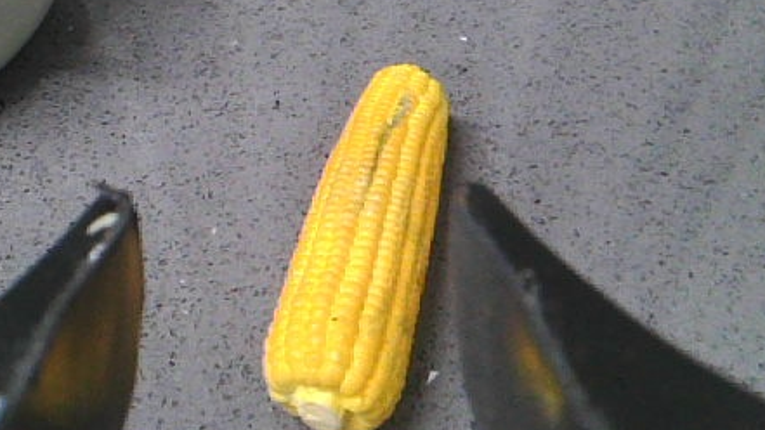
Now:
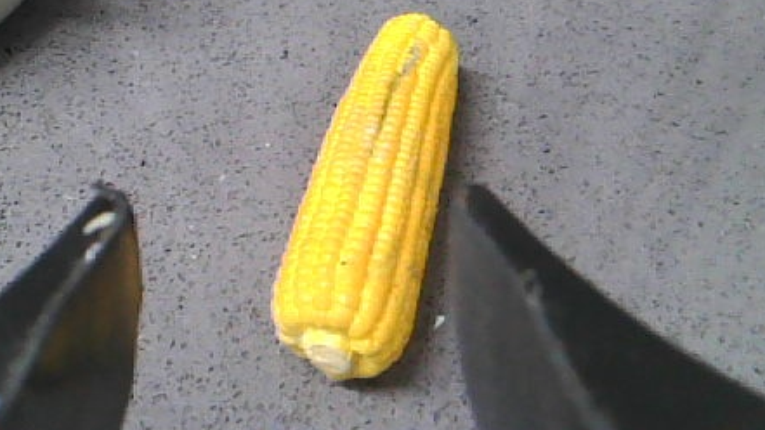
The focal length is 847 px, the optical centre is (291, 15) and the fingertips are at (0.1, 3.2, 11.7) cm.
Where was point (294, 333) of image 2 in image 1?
[285, 391]
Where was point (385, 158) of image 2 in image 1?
[376, 211]
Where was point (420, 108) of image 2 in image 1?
[411, 160]
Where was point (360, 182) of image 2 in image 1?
[350, 236]
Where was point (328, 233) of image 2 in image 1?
[319, 288]
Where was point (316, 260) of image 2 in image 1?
[307, 316]
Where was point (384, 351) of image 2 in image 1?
[375, 408]
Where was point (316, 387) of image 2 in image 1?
out of view
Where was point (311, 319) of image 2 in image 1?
[302, 377]
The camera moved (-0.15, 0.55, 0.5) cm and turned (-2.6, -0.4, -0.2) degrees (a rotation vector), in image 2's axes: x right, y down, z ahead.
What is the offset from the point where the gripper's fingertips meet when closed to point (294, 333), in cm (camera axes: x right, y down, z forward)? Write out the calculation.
In image 1: (285, 391)
Lens distortion: small, but the parallax is too slight for a reliable depth
Depth ≈ 27.9 cm
Right of the camera = (x - centre x) · depth / focal length = (294 - 291) · 27.9 / 847 = 0.1 cm
Down from the camera = (y - centre y) · depth / focal length = (333 - 15) · 27.9 / 847 = 10.5 cm
Offset = (right, down, depth) - fingertips = (0.1, 10.5, 27.9) - (0.1, 3.2, 11.7) = (0.0, 7.3, 16.2) cm
Between the fingers? no
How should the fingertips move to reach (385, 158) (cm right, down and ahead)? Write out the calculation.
In image 1: (376, 211)
Lens distortion: small
Without the rotation = (376, 211) rotated by (2.6, 0.4, 0.2) degrees = (381, 171)
Shift in y = 171 - 158 = 13 px
Pixels from centre = 171 - 15 = 156 px
Depth = (focal length · move down - pixels from centre · move ahead) / shift = (847 · 0.55 - 156 · 0.5) / 13 = (465.85 - 78) / 13 = 387.85 / 13 = 29.8 cm
Right of the camera = (x - centre x) · depth / focal length = (385 - 291) · 29.8 / 847 = 3.3 cm
Down from the camera = (y - centre y) · depth / focal length = (158 - 15) · 29.8 / 847 = 5.0 cm
Offset = (right, down, depth) - fingertips = (3.3, 5.0, 29.8) - (0.1, 3.2, 11.7) = (3.2, 1.8, 18.1) cm
Between the fingers? no
